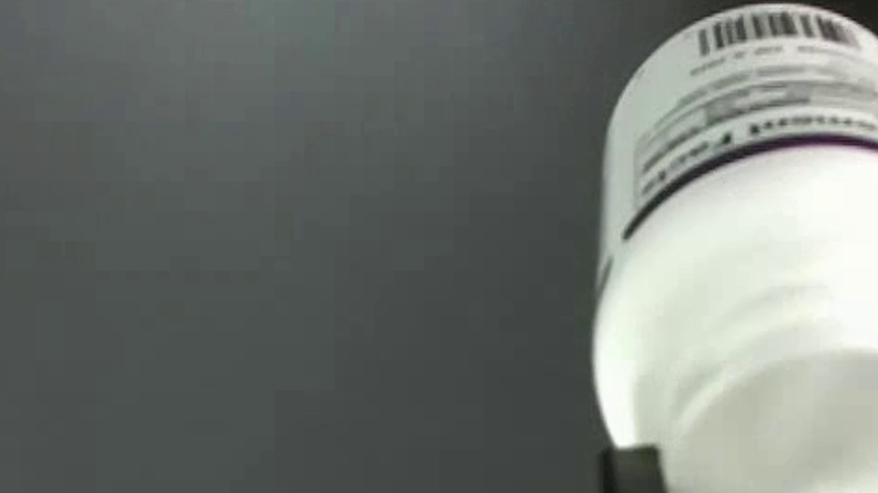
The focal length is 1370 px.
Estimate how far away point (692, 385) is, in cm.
16.1
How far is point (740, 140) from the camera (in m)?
0.177
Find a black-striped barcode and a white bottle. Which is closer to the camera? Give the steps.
Black-striped barcode: at (768, 23), depth ≈ 21.6 cm
White bottle: at (809, 340), depth ≈ 15.6 cm
Depths: 15.6 < 21.6
Answer: white bottle
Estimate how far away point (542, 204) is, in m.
0.334
